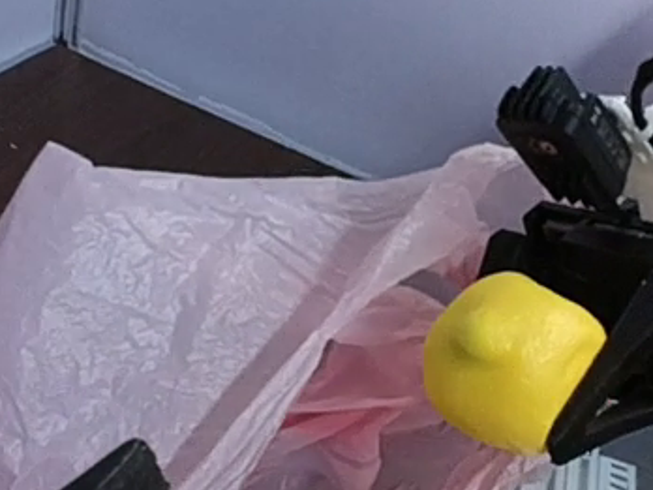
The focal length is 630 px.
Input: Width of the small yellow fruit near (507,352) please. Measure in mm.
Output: 51
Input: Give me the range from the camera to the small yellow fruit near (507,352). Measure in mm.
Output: 194
